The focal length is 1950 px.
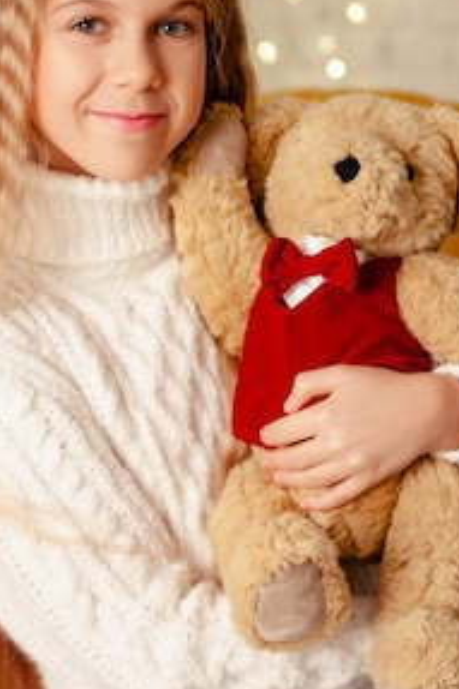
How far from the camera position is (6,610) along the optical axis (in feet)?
5.21

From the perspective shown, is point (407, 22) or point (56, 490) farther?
point (407, 22)

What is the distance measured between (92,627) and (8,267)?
0.31m

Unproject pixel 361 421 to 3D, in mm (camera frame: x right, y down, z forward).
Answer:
(100, 58, 1491)

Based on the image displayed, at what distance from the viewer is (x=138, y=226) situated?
1624 millimetres

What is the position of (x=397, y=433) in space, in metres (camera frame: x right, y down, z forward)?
(0.13, 0.07, 1.50)

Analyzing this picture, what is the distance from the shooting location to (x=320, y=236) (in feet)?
5.04

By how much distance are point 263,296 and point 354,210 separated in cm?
11

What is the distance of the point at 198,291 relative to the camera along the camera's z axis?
5.28ft

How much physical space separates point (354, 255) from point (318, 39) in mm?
2620

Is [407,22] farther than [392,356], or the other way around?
[407,22]

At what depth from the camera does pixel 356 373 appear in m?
1.52

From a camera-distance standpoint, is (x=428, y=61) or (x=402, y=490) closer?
(x=402, y=490)

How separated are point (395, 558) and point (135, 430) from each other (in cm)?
23

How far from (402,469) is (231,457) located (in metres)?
0.16

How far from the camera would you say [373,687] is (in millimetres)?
1584

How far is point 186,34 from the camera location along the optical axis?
5.21 feet

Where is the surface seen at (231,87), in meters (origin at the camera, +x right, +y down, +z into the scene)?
(0.00, -0.23, 1.70)

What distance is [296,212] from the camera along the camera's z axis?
5.07 ft

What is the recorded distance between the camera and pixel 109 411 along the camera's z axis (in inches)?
61.9

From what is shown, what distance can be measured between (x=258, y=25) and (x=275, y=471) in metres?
2.62
